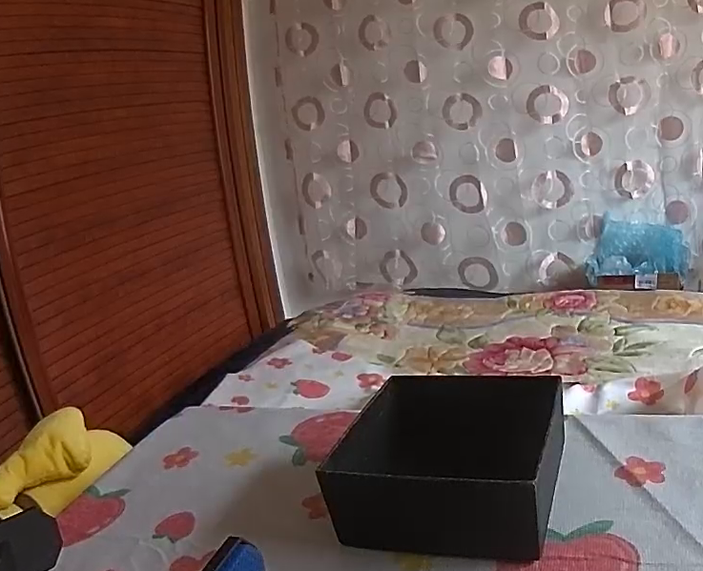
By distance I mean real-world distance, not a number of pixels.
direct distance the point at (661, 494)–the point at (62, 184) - 1.078 m.
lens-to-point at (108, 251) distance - 1.122 m.
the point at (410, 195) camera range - 2.309 m.
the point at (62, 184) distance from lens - 1.013 m.
